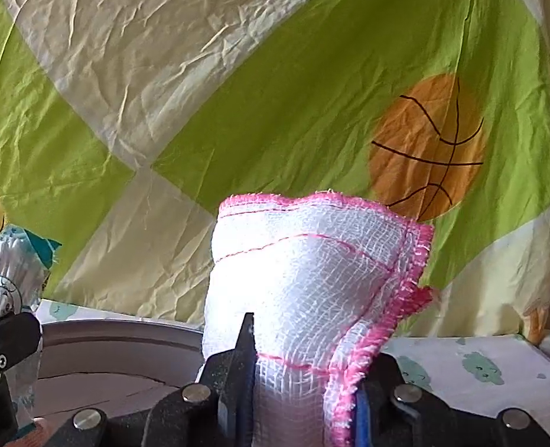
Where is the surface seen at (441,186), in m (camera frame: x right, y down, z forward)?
(0.178, -0.040, 0.361)

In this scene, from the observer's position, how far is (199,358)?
263 millimetres

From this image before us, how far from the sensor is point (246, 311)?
0.405ft

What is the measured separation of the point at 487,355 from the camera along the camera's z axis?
352 mm

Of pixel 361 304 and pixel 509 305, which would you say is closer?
pixel 361 304

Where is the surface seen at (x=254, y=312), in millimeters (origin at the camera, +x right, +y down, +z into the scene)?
(-7, 29, 114)

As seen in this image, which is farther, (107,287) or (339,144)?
(107,287)

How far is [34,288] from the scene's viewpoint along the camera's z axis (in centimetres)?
13.9

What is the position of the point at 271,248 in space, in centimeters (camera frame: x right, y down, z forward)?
(-0.1, 0.9, 13.0)

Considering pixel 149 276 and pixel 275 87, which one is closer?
pixel 275 87

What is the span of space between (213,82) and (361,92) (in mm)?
148

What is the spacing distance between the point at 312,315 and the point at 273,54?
0.287m

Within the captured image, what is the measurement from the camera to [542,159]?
32.3 centimetres

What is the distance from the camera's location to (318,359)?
9.4 centimetres

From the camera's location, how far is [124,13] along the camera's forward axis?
299 millimetres

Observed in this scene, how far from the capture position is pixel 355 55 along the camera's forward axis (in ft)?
1.101

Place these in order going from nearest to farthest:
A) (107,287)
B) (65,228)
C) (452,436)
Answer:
1. (452,436)
2. (65,228)
3. (107,287)

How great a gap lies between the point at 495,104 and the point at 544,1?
0.176m

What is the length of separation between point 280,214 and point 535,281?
14.57 inches

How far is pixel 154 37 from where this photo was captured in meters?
0.308

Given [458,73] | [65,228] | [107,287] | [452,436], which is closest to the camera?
[452,436]

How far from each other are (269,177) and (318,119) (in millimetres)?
77

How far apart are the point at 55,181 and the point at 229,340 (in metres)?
0.322
